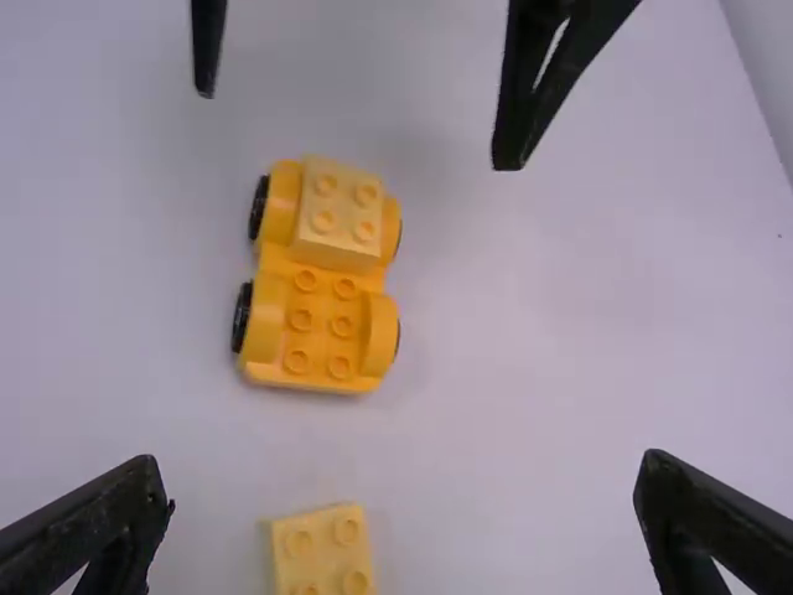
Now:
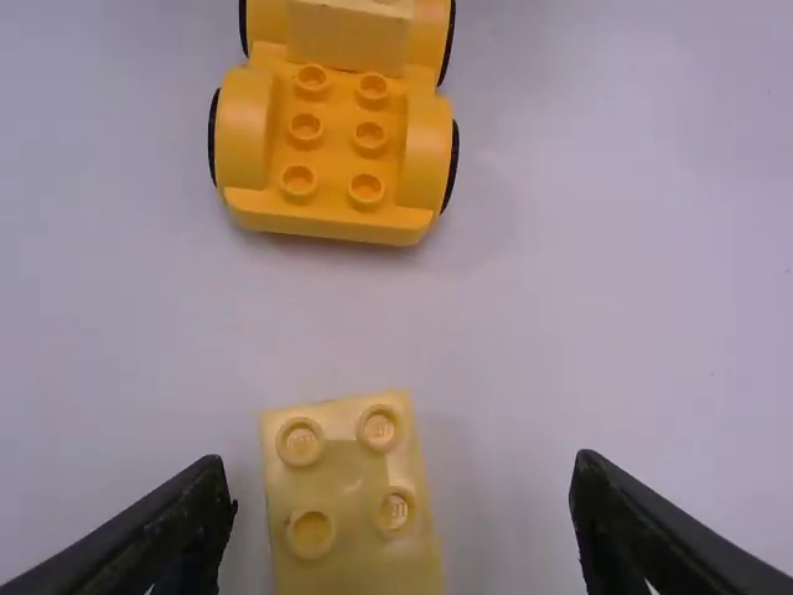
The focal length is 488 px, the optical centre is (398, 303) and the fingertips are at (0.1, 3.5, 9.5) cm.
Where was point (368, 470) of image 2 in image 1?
[340, 558]
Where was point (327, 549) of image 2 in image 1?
out of view
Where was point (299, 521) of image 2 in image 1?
[300, 593]
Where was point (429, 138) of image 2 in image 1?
[383, 333]
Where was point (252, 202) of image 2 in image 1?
[265, 373]
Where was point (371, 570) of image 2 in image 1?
out of view
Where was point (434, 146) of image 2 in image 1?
[386, 340]
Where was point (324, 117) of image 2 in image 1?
[314, 311]
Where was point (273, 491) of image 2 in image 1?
[283, 574]
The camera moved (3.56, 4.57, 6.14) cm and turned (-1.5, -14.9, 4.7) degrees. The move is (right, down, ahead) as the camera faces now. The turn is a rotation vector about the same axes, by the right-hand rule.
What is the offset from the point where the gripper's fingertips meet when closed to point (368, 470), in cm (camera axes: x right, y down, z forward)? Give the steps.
In image 1: (340, 558)
Lens distortion: small
Without the rotation = (340, 558) rotated by (1.5, 14.9, -4.7) degrees = (488, 543)
Shift in x = 488 − 368 = 120 px
Pixels from centre = 488 − 398 = 90 px
Depth = (focal length × move right − pixels from centre × move ahead) ÷ shift = (488 × 3.56 − 90 × 6.14) ÷ 120 = (1737.28 − 552.6) ÷ 120 = 1184.68 ÷ 120 = 9.9 cm
Right of the camera = (x − centre x) × depth ÷ focal length = (368 − 398) × 9.9 ÷ 488 = -0.6 cm
Down from the camera = (y − centre y) × depth ÷ focal length = (470 − 303) × 9.9 ÷ 488 = 3.4 cm
Offset = (right, down, depth) − fingertips = (-0.6, 3.4, 9.9) − (0.1, 3.5, 9.5) = (-0.7, -0.1, 0.4) cm
If I closed now, would that point be between the fingertips? yes
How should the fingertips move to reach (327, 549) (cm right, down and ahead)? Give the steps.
In image 1: out of view, so can't triangulate
Depth ≈ 9.0 cm
Right of the camera = (x − centre x) × depth ÷ focal length = (327 − 398) × 9.0 ÷ 488 = -1.3 cm
Down from the camera = (y − centre y) × depth ÷ focal length = (549 − 303) × 9.0 ÷ 488 = 4.5 cm
Offset = (right, down, depth) − fingertips = (-1.3, 4.5, 9.0) − (0.1, 3.5, 9.5) = (-1.4, 1.0, -0.5) cm
If I closed now, would that point be between the fingertips? yes
